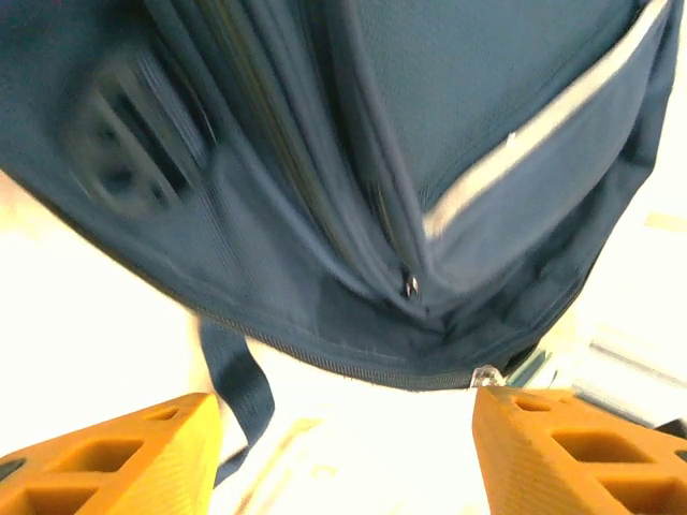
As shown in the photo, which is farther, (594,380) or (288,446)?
(594,380)

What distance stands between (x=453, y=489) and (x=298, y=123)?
1.469ft

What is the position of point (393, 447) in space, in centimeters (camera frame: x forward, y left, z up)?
(32.0, -4.2, -14.8)

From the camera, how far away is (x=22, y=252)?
0.414ft

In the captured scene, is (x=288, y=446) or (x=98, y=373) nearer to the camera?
(x=98, y=373)

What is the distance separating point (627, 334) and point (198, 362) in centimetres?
70.6

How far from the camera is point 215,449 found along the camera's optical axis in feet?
0.302

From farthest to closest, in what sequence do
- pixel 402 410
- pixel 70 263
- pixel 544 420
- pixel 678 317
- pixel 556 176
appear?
pixel 678 317, pixel 402 410, pixel 556 176, pixel 70 263, pixel 544 420

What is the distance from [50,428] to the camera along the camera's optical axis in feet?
0.485

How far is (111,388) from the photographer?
0.158 m

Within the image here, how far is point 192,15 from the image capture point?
0.339 ft

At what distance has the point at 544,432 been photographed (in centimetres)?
6.9

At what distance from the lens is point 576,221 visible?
0.895 ft

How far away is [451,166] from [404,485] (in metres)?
0.305

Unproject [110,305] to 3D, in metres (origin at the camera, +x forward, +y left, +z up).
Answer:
(0.148, 0.082, -0.018)

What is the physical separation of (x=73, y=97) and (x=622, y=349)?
778 millimetres

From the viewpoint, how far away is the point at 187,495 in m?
0.077
